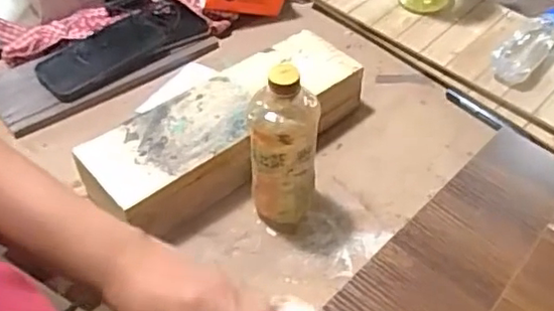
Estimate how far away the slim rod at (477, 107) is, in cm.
81.0
